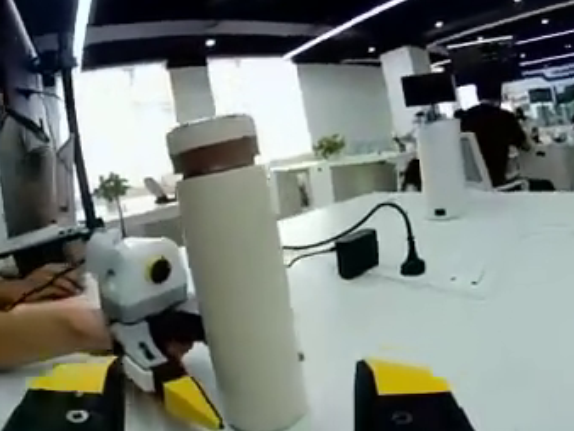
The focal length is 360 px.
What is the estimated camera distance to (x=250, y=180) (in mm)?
214

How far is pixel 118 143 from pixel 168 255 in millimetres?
4422

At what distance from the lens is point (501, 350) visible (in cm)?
27.3

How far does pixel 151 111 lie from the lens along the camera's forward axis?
4.386m

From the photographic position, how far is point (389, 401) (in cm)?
8.7

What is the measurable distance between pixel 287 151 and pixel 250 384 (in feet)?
17.672

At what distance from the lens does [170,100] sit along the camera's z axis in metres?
4.545

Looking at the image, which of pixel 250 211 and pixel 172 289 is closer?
pixel 250 211

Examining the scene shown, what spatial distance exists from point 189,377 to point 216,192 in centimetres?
14.1

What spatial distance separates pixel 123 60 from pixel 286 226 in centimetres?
440.9

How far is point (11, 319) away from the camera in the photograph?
0.307 metres

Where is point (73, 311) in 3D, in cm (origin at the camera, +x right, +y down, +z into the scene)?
(-22.5, 10.7, 32.6)

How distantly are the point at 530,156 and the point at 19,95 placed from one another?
9.264 feet

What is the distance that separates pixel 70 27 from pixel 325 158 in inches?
138.21

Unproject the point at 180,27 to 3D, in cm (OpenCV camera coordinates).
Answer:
(-126.0, -233.9, 387.8)

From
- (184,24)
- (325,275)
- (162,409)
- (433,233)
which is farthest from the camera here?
(184,24)

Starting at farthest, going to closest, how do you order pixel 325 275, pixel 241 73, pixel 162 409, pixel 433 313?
pixel 241 73 > pixel 325 275 > pixel 433 313 > pixel 162 409

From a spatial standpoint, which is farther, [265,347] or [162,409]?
[162,409]

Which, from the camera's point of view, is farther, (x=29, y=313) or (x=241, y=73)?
(x=241, y=73)

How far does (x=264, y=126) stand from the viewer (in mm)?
5288

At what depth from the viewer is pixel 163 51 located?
14.511 feet

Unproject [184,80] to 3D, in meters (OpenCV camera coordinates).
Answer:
(-1.413, -1.911, 4.658)

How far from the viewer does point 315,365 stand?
325 mm
